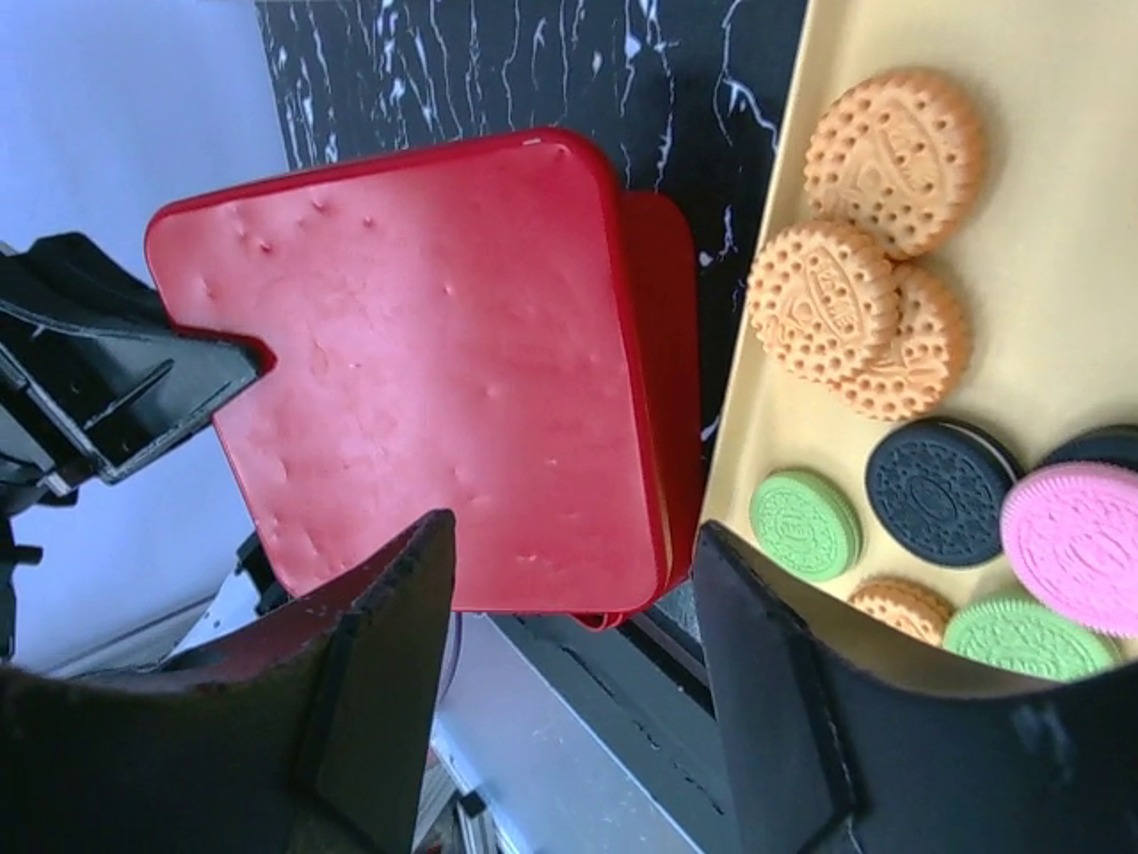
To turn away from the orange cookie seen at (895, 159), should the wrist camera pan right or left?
Left.
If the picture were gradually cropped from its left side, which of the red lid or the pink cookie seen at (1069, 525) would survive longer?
The pink cookie.
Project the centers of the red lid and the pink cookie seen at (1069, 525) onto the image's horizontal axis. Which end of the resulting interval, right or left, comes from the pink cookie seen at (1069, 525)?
Right.
